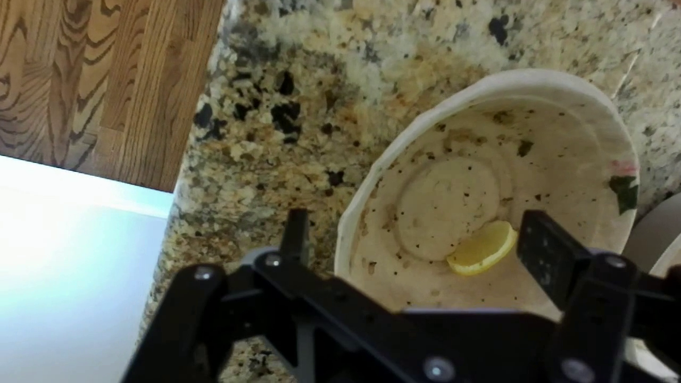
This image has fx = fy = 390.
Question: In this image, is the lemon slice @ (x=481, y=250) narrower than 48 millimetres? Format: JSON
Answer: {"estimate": true}

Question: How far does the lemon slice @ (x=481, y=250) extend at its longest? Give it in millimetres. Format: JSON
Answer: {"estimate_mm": 53}

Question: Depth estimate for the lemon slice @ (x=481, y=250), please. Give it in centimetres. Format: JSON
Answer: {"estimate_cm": 28.7}

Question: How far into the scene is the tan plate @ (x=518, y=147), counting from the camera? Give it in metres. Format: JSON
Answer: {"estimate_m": 0.271}

